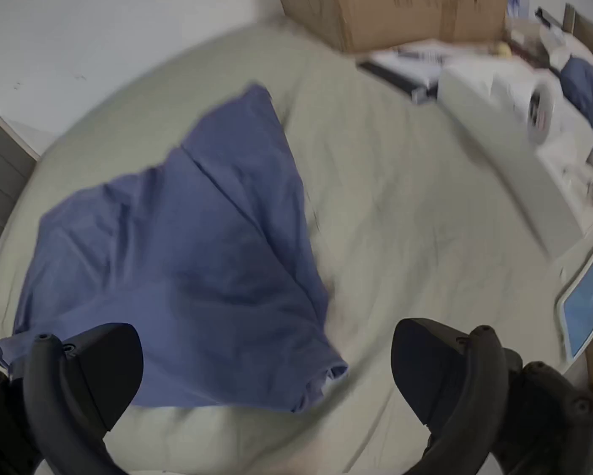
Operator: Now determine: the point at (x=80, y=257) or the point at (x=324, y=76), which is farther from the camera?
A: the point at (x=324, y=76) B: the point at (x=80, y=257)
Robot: A
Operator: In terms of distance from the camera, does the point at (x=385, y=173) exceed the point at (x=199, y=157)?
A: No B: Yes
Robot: A
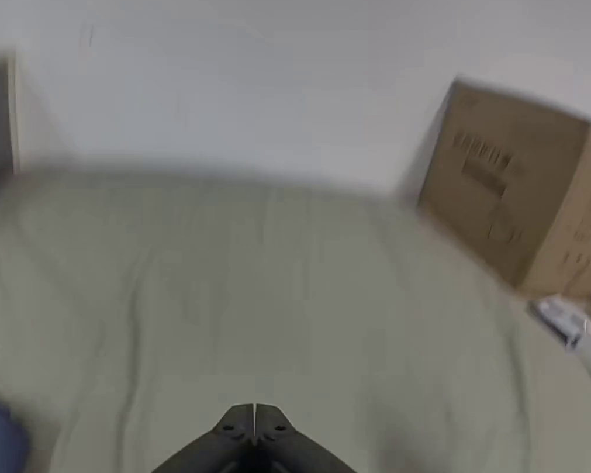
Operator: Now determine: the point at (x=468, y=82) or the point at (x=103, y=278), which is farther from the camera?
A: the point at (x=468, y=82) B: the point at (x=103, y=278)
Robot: A
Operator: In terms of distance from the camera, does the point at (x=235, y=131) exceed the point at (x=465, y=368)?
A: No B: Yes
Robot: B
